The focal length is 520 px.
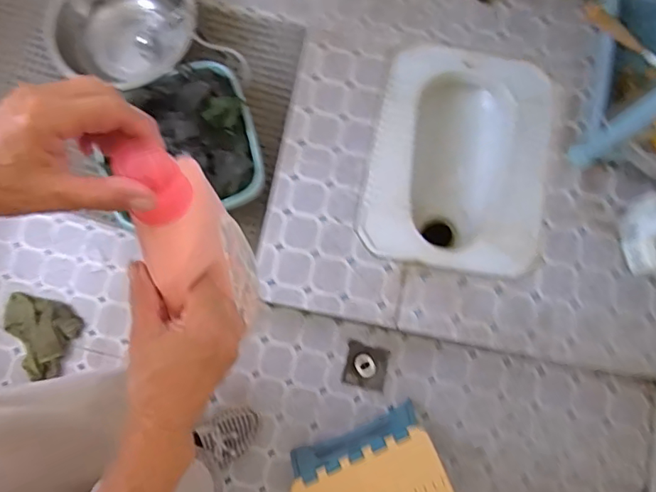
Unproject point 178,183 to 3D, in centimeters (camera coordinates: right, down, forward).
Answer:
(-10.5, -4.4, 36.1)

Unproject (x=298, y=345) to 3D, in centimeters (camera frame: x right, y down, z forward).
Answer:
(-6.6, 21.8, 113.8)

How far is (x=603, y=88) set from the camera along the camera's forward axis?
1.14m

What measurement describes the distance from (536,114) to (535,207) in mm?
219

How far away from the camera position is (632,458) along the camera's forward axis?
1.10 meters

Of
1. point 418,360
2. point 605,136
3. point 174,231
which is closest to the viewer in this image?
point 174,231

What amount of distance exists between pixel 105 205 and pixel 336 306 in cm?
74.5

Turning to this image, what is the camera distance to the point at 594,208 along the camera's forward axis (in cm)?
110.5

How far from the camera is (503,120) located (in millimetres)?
1156

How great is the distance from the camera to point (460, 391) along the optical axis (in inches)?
45.08

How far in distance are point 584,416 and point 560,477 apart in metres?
0.14

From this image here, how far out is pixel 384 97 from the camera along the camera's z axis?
1151 millimetres

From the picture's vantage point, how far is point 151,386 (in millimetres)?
366

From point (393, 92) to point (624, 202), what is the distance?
0.55m

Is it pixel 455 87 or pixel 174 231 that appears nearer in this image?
pixel 174 231

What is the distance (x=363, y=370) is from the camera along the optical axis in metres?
1.15

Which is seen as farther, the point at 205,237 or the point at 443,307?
the point at 443,307

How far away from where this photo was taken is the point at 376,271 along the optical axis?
1051 millimetres

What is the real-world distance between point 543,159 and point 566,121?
0.346ft

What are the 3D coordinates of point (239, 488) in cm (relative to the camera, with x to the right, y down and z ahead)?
(-18.5, 50.7, 108.3)

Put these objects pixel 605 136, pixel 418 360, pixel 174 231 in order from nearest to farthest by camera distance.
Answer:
pixel 174 231 < pixel 605 136 < pixel 418 360

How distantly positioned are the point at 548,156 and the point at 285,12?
0.72 m

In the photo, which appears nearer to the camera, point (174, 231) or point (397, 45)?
point (174, 231)
